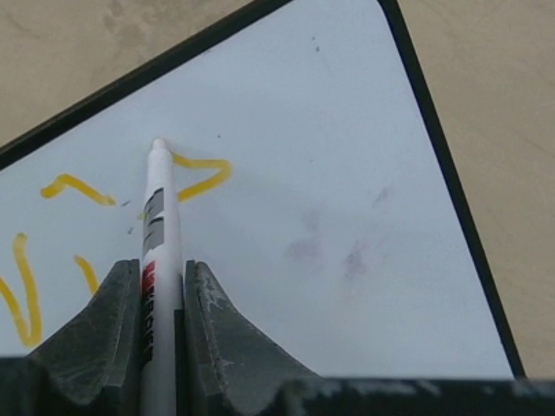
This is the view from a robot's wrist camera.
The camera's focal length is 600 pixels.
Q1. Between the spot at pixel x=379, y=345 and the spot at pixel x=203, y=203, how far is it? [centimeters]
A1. Approximately 10 centimeters.

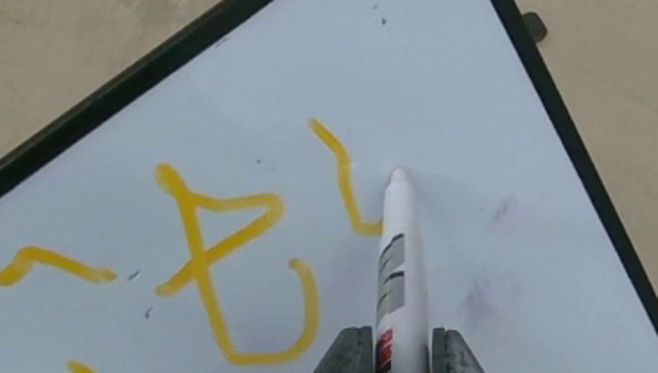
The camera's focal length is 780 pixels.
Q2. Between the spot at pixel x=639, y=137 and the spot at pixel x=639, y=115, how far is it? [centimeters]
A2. Approximately 1 centimeter.

